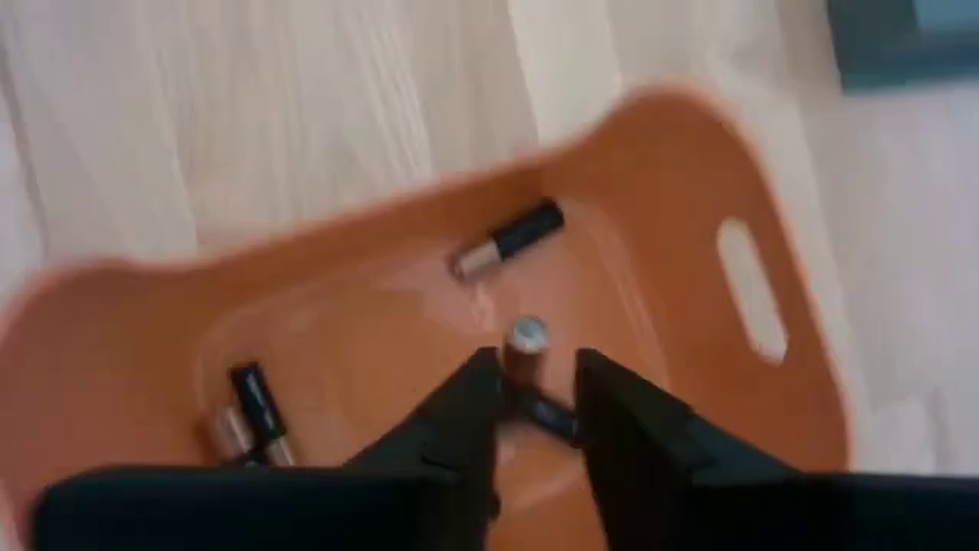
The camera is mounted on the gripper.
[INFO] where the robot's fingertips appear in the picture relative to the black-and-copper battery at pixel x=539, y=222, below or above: below
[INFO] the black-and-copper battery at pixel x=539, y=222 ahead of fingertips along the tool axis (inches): 4.1
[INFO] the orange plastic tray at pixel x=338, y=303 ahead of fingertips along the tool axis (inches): 3.2
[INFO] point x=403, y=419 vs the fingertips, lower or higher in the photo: lower
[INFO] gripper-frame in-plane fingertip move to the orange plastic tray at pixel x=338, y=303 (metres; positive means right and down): (-0.069, 0.021)
